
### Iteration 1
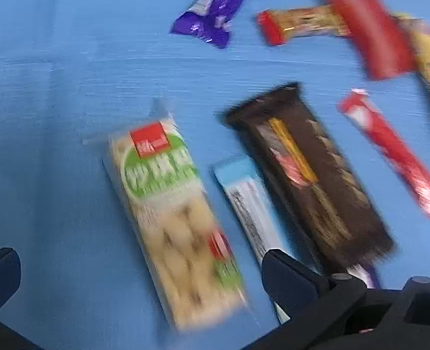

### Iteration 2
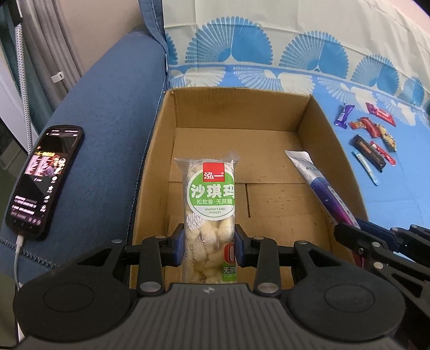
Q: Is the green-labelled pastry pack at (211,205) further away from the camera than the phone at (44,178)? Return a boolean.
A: False
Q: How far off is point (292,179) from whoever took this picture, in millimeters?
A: Somewhere near 349 mm.
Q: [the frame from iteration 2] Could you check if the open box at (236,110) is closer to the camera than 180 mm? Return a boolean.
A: False
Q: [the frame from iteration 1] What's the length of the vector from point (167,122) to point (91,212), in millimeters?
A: 67 mm or so.
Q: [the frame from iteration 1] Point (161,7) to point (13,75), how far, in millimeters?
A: 114 mm or so.
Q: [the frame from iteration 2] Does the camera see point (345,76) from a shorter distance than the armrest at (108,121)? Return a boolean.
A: False
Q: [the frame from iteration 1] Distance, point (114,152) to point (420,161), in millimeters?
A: Straight line: 206 mm.
